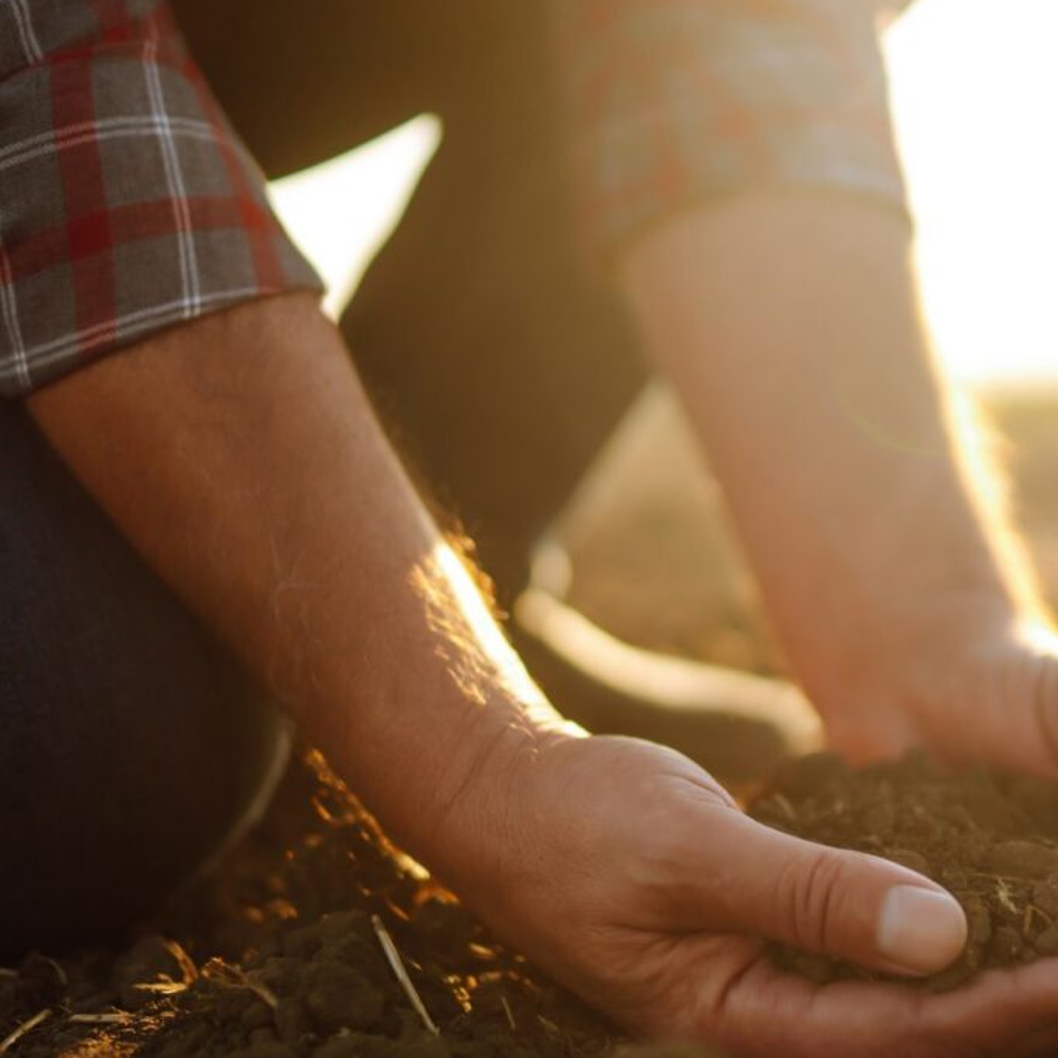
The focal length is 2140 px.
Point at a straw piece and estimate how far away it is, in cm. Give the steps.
Position in the image: (401, 972)
Edges: (372, 914), (432, 1032)
Size in pixels = √((432 − 372)² + (1032 − 914)²) = 132 px
Actual size ≈ 3.0 cm
Depth = focal length × actual size ÷ size in pixels = 2140 × 3.0 ÷ 132 = 48.6 cm
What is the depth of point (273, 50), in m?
0.657
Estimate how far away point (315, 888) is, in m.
0.537
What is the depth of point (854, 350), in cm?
62.5
